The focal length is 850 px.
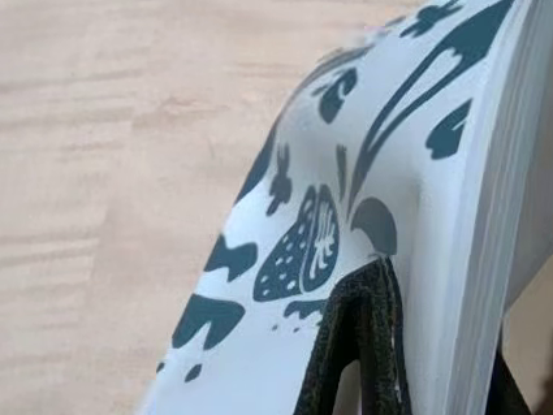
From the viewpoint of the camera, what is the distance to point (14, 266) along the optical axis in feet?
0.958

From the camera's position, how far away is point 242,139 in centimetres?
30.5

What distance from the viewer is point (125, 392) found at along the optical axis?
0.256 metres

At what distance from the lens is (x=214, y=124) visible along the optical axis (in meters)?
0.311

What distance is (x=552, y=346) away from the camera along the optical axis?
1.038m

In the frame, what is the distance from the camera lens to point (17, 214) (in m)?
0.305

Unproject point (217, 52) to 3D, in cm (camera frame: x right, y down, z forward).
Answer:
(-2.2, -5.7, 33.1)

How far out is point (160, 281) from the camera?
0.908 feet

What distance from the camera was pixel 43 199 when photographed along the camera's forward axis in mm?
307

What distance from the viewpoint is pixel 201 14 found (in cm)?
34.5
